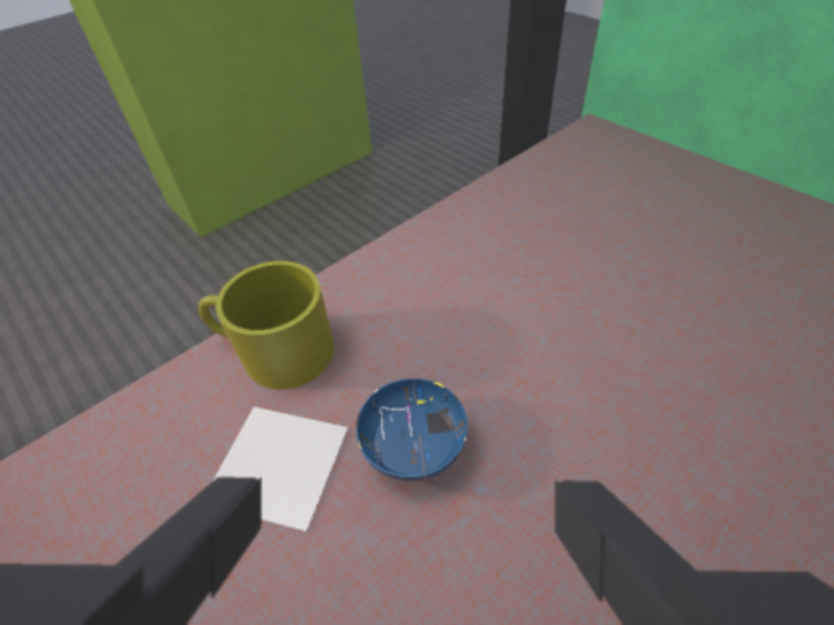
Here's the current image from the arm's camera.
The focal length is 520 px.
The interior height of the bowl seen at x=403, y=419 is 1.0 inches.
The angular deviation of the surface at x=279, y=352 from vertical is 1°.
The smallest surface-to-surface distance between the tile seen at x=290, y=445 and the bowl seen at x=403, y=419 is 1.0 inches.
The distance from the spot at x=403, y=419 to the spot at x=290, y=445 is 4.1 inches.
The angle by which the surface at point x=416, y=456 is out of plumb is 90°.
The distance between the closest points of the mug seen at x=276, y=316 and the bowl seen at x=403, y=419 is 2.9 inches.
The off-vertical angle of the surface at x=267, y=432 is 90°.
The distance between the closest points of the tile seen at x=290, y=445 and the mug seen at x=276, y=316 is 1.0 inches.
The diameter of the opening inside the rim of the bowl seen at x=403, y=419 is 3.6 inches.
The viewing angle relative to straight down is 43°.
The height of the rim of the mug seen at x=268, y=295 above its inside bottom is 3.2 inches.
